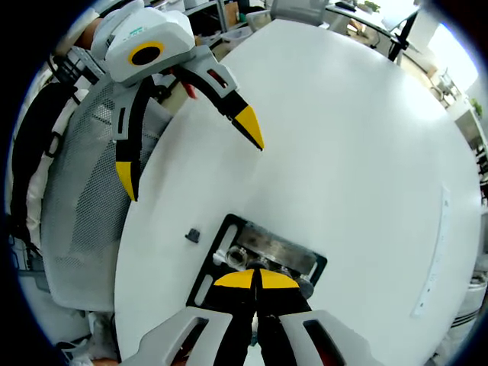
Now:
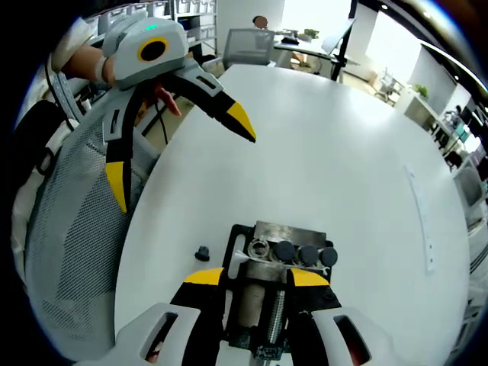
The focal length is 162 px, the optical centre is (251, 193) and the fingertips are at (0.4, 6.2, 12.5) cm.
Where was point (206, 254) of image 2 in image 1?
[195, 238]
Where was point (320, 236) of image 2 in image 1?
[308, 260]
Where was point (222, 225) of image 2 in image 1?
[218, 211]
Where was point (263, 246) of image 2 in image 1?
[241, 256]
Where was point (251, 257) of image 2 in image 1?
[227, 262]
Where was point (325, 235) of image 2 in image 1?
[314, 259]
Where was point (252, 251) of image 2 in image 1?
[229, 256]
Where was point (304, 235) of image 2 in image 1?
[291, 255]
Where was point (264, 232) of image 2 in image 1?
[249, 241]
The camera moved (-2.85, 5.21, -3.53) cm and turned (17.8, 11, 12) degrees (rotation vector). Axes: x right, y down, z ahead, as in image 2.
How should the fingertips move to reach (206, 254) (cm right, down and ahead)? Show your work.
Match in image 1: (195, 238)
Lens distortion: small
Corrected for the turn = (195, 238) rotated by (-17.8, -11, -12) degrees = (163, 326)
Parallax in y = 326 - 254 = 72 px
Pixels from centre = 326 - 193 = 133 px
Depth = (focal length × move down - pixels from centre × move ahead) / parallax = (162 × 5.21 - 133 × (-3.53)) / 72 = (844.02 - (-469.49)) / 72 = 1313.51 / 72 = 18.2 cm
Right of the camera ≈ -5.5 cm
Down from the camera ≈ 7.4 cm
From the fingertips = (right, down, depth) - fingertips = (-5.5, 7.4, 18.2) - (0.4, 6.2, 12.5) = (-5.9, 1.2, 5.7) cm
Would closing now pinch that exact spot? no
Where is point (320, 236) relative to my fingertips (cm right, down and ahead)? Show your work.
Match in image 1: (308, 260)
Lens distortion: significant, but it mostly cancels in the depth
Corrected for the turn = (308, 260) rotated by (-17.8, -11, -12) degrees = (302, 310)
Parallax in y = 310 - 236 = 74 px
Pixels from centre = 310 - 193 = 117 px
Depth = (focal length × move down - pixels from centre × move ahead) / parallax = (162 × 5.21 - 117 × (-3.53)) / 74 = (844.02 - (-413.01)) / 74 = 1257.03 / 74 = 17.0 cm
Right of the camera ≈ 7.9 cm
Down from the camera ≈ 5.0 cm
From the fingertips = (right, down, depth) - fingertips = (7.9, 5.0, 17.0) - (0.4, 6.2, 12.5) = (7.5, -1.2, 4.5) cm
Would closing now pinch that exact spot? no
